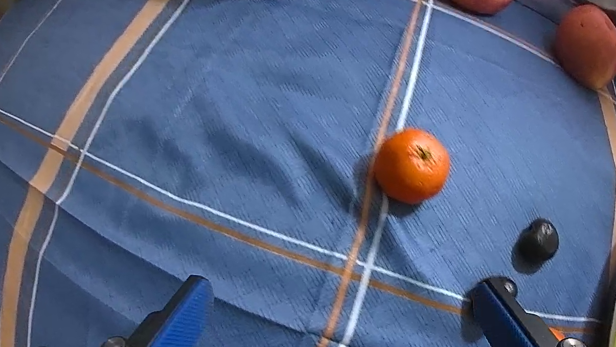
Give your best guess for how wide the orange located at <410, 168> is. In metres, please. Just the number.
0.038
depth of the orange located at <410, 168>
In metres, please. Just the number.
0.152
